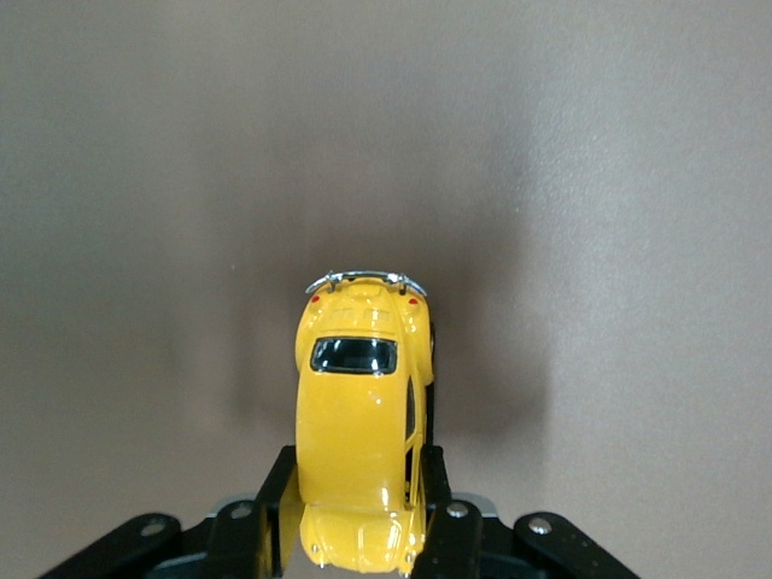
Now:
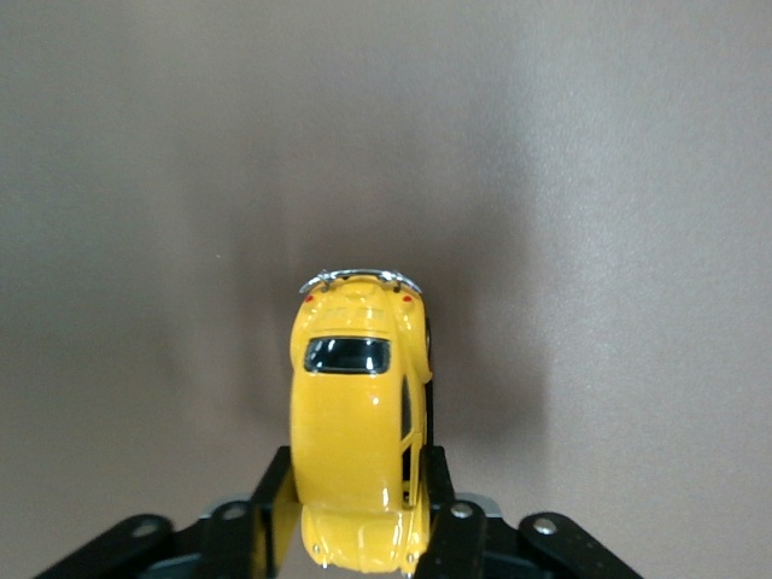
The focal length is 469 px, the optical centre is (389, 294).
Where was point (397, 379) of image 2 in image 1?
[402, 380]
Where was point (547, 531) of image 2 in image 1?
on the gripper
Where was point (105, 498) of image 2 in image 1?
[110, 493]
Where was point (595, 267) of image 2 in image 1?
[603, 269]
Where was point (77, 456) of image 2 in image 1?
[83, 451]
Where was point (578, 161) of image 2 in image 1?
[588, 163]
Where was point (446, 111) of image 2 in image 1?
[457, 112]
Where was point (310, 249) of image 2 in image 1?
[318, 247]
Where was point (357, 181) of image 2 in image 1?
[367, 180]
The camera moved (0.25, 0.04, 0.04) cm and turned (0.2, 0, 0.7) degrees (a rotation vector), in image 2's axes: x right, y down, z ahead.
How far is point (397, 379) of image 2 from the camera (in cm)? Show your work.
Same point in image 1: (402, 380)
Lens distortion: small
Corrected for the turn = (402, 380) rotated by (-0.2, 0, -0.7) degrees = (403, 382)
Disparity in x = 403 - 397 = 6 px, too small to triangulate
Depth: about 13.2 cm
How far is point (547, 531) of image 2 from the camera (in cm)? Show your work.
Same point in image 1: it moves with the camera, so can't triangulate
Depth: about 10.5 cm
